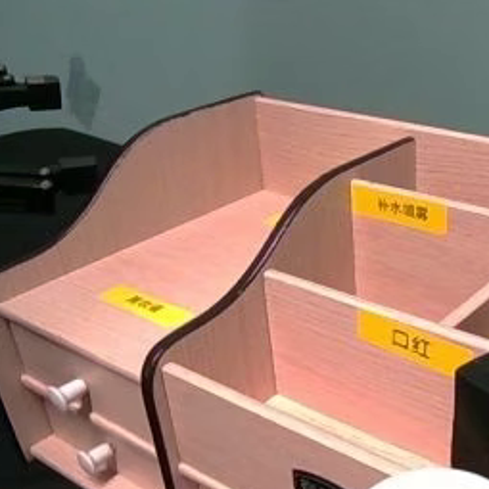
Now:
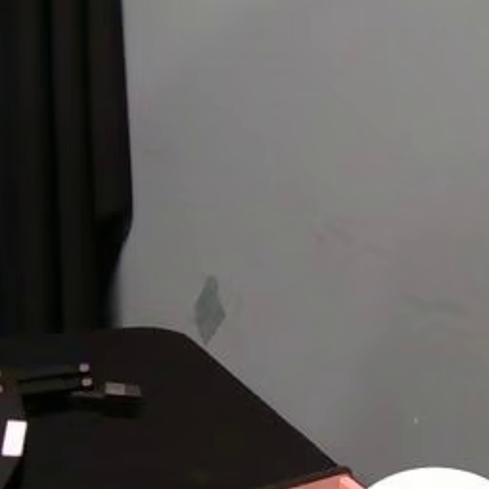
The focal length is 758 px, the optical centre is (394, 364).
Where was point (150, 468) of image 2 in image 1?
hidden
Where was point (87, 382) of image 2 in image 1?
[7, 78]
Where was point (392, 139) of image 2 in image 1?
out of view
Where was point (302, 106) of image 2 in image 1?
out of view
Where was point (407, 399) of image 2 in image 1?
[292, 93]
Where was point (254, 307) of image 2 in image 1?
[125, 69]
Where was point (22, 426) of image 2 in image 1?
out of view
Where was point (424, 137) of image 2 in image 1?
out of view
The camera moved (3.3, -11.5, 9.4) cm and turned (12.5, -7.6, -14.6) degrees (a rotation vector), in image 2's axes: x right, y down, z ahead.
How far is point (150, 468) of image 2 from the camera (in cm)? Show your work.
Match in image 1: hidden, so can't triangulate
Depth ≈ 58.9 cm
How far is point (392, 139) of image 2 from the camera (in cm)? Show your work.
Match in image 1: out of view, so can't triangulate
Depth ≈ 54.0 cm
